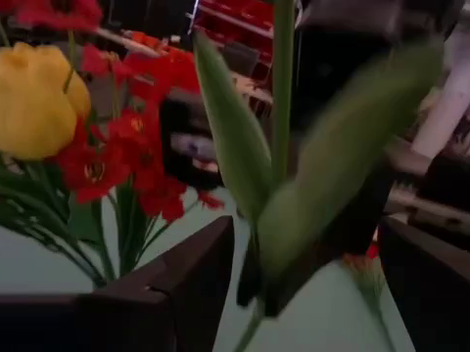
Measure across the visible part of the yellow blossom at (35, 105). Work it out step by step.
True size ≈ 4.9 cm
Opposite edges: (16, 43), (51, 156)
Size in the image = √((51 - 16)² + (156 - 43)²) = 118 px
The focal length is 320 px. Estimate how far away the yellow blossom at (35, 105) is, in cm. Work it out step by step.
Distance from the camera = focal length × true size / size in the image = 320 × 4.9 / 118 = 13.3 cm
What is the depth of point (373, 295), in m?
0.59
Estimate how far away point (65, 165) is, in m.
0.15
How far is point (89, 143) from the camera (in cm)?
15.7
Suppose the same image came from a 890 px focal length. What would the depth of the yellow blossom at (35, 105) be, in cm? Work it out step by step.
Distance from the camera = focal length × true size / size in the image = 890 × 4.9 / 118 = 37.0 cm
